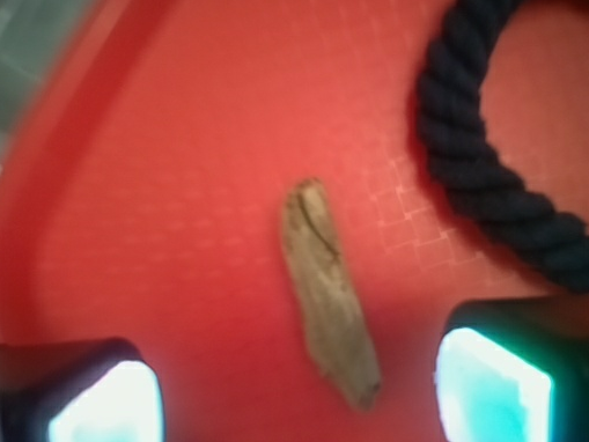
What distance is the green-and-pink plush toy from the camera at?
I'd need a view that shows the green-and-pink plush toy, and this one doesn't.
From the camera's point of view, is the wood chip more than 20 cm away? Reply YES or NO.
NO
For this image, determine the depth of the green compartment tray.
I can't spot any green compartment tray.
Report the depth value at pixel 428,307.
10.9 cm
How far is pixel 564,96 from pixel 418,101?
4.6 cm
